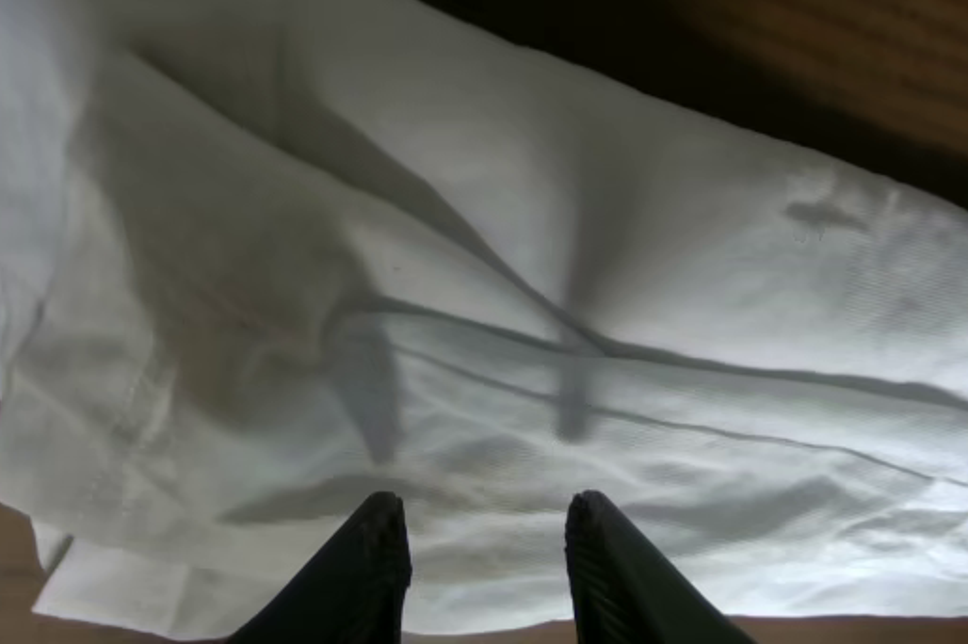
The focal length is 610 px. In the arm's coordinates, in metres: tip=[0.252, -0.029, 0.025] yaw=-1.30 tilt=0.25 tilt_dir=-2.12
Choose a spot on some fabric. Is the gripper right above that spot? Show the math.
Fabric: at (385, 260)
Going straight down, the gripper lands at: (471, 460)
Offset right in the picture: about -0.012 m
Offset up in the picture: about 0.036 m
Picture right, in the arm's axes = (cos(yaw), sin(yaw)) = (cos(-1.30), sin(-1.30)) = (0.267, -0.964)
Picture up, in the arm's axes = (-sin(yaw), cos(yaw)) = (0.964, 0.267)
Move = offset right * picture right + offset up * picture up = -0.012 * (0.267, -0.964) + 0.036 * (0.964, 0.267) = (0.032, 0.021) m
New position = tip + move = (0.252, -0.029) + (0.032, 0.021) = (0.284, -0.008) m
Length of the move = sqrt(0.032^2 + 0.021^2) = 0.038 m
Lined up (within 0.02 m)? 0.038 >= 0.02, so no
